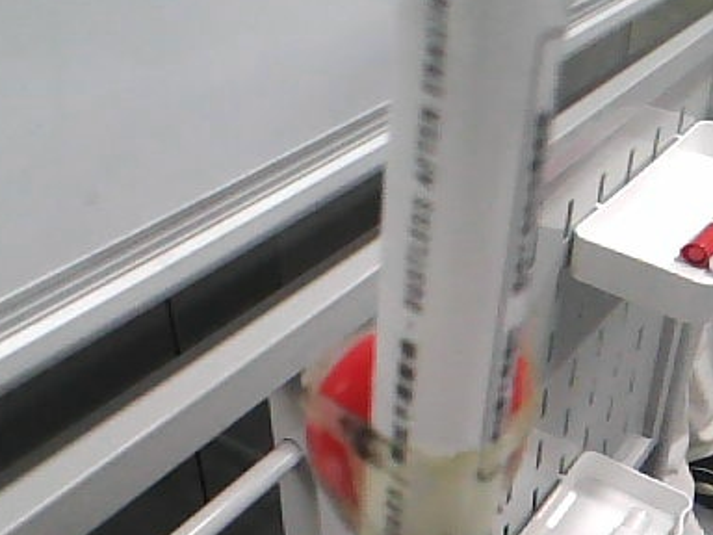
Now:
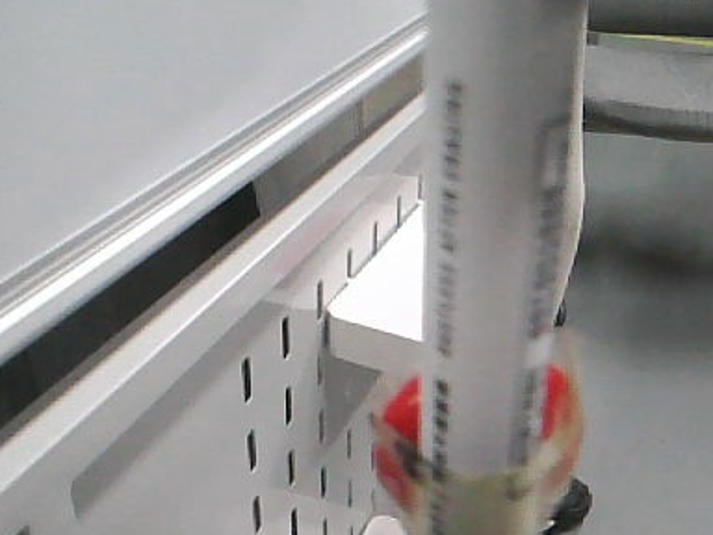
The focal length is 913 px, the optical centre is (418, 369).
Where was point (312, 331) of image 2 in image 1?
[556, 250]
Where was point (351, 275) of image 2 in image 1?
[601, 201]
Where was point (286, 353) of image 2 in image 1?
hidden
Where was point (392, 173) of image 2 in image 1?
[649, 106]
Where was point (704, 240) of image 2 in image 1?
out of view
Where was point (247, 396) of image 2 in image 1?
hidden
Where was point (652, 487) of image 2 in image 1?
out of view
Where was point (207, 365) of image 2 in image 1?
hidden
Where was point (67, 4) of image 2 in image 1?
out of view
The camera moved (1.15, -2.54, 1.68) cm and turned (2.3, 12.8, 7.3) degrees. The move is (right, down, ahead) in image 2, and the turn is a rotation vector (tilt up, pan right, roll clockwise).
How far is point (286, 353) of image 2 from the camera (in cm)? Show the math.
Match in image 1: hidden, so can't triangulate
Depth by eye ≈ 45.6 cm
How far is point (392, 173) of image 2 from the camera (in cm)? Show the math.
Match in image 1: (649, 106)
Lens distortion: small
Corrected for the turn = (649, 106) rotated by (-2.3, -12.8, -7.3) degrees = (408, 138)
Shift in y = 138 - 173 = -35 px
Pixels from centre = 138 - 369 = -231 px
Depth = (focal length × move down - pixels from centre × move ahead) / shift = (913 × (-2.54) - (-231) × 1.68) / (-35) = (-2319.02 - (-388.08)) / (-35) = -1930.94 / (-35) = 55.2 cm
